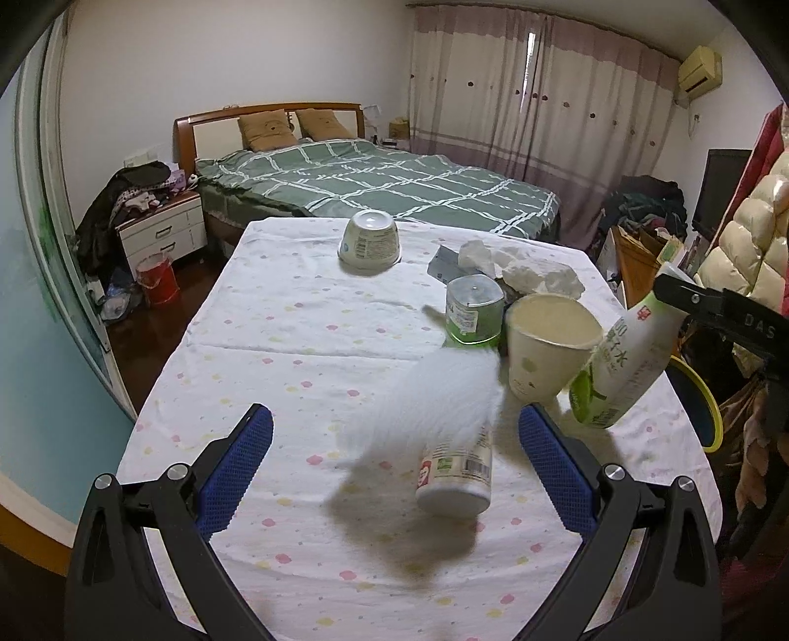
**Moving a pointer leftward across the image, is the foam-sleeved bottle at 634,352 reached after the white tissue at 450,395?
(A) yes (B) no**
(B) no

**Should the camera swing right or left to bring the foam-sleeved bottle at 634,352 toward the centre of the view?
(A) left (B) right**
(B) right

